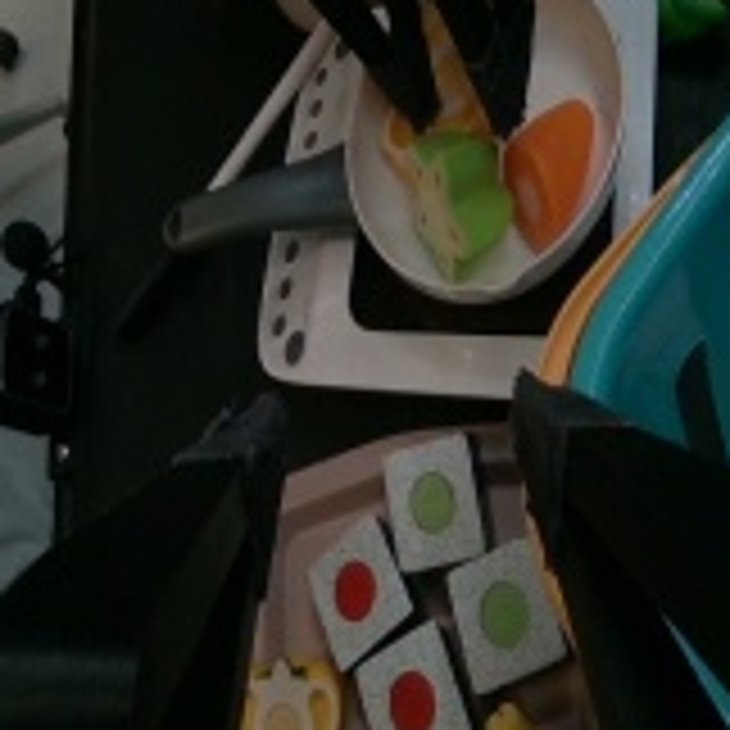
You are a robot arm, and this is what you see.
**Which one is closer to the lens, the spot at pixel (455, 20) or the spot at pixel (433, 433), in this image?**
the spot at pixel (455, 20)

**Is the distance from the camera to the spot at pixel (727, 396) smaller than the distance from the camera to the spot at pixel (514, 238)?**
yep

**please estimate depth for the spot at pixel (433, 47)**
30.8 cm

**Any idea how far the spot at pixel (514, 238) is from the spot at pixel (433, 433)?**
7.3 cm

